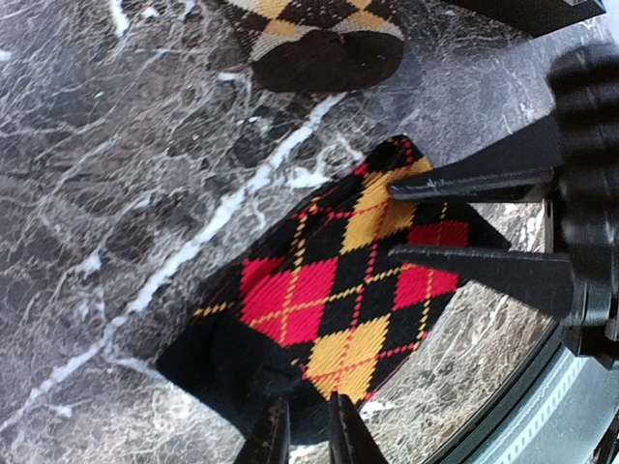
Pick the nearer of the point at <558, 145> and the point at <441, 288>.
the point at <558, 145>
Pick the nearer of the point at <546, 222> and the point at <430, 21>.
the point at <546, 222>
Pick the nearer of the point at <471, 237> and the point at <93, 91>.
the point at <93, 91>
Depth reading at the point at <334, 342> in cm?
13.6 cm
